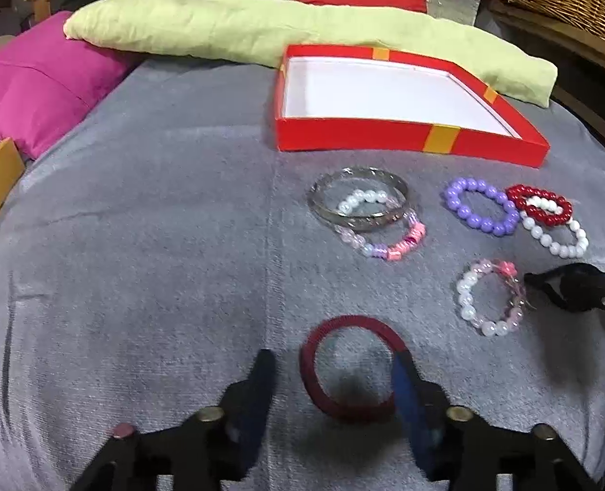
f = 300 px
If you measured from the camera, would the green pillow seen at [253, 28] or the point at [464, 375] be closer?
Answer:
point at [464, 375]
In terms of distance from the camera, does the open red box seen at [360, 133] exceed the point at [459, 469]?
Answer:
yes
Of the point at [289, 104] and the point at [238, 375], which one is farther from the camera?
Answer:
point at [289, 104]
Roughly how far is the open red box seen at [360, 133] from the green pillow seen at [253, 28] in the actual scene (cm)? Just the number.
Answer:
28.4
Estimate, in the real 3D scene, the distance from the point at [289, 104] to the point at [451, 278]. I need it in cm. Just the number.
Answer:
23.4
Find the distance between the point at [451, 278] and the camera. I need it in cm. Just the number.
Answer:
14.9
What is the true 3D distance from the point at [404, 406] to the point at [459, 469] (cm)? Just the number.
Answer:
3.9
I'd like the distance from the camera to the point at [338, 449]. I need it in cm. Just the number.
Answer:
10.3
